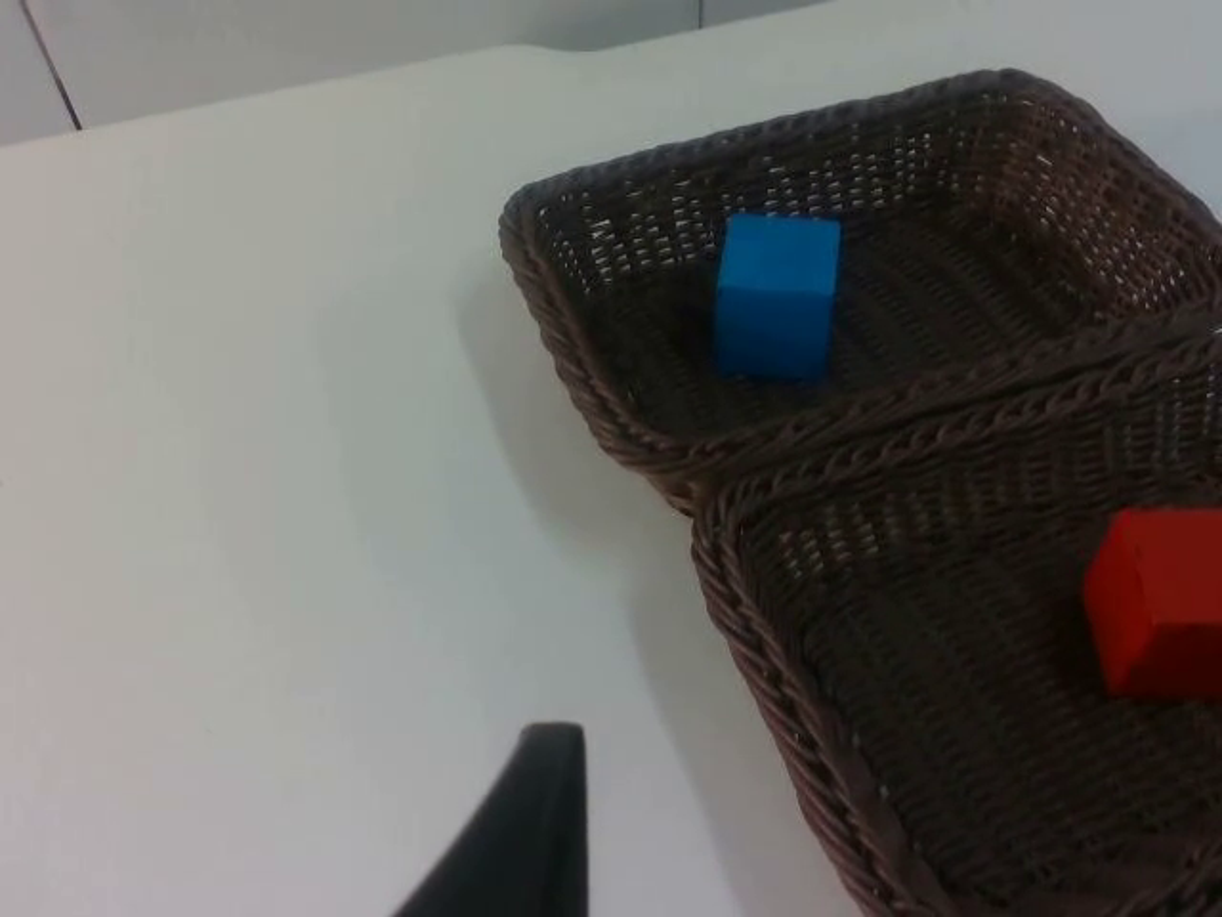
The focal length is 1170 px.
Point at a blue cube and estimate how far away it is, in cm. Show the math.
Location: (778, 258)
Edge pixels: (769, 378), (782, 218)
Apparent size = sqrt((782 - 769)^2 + (378 - 218)^2) = 161 px
Physical size ≈ 7.0 cm
Distance = focal length * physical size / apparent size = 1170 * 7.0 / 161 = 50.9 cm
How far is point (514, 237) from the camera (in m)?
0.513
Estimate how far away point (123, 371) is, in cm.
56.4
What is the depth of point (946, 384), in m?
0.448
